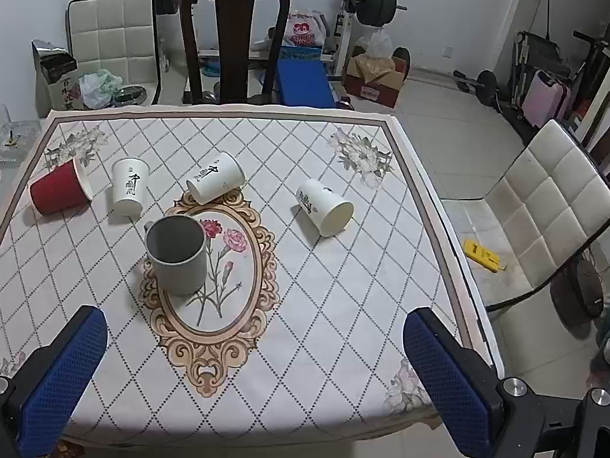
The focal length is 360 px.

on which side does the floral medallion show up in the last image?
left
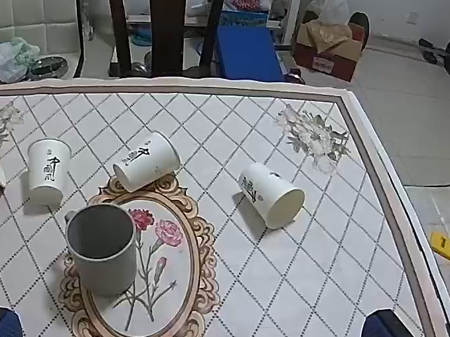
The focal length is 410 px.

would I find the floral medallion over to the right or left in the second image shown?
left
